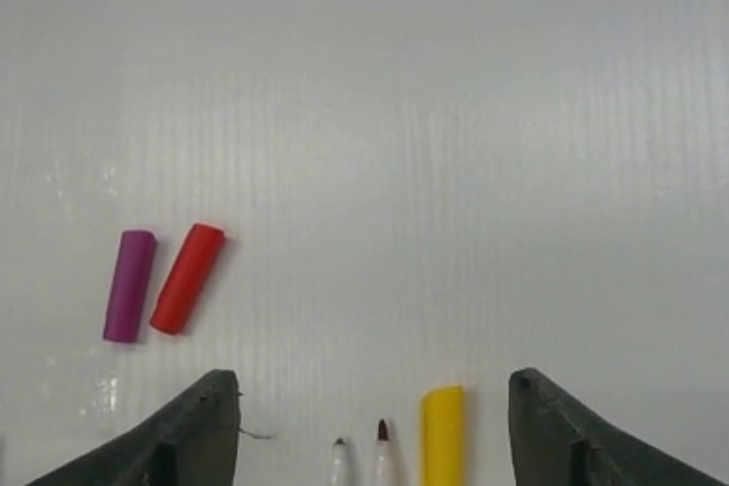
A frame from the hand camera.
Suppose the gripper picks items starting from the bottom of the frame and working up. Which of the stubby yellow cap near (441, 453) or the magenta cap near (130, 285) does it pick first? Answer: the stubby yellow cap
As a diptych made by cutting this image in two, which panel omits the red cap near (187, 275), left or right? Answer: right
Between saying the red cap near (187, 275) is on the photo's right and saying it is on the photo's left, which is the mistake, the second or the first? Answer: the first
If the arm slides the magenta cap near (130, 285) to the right in the image, does that move it toward or away from the stubby yellow cap near (441, 453)? Answer: toward
If the box drawn around the stubby yellow cap near (441, 453) is expanded until it covers the magenta cap near (130, 285) too, which vertical edge of the box stays where it was, the left or right one? Answer: right
If you index the photo as a matrix with rows counted from the top, does the stubby yellow cap near (441, 453) sit in a later row than the red cap near (187, 275)? Answer: yes
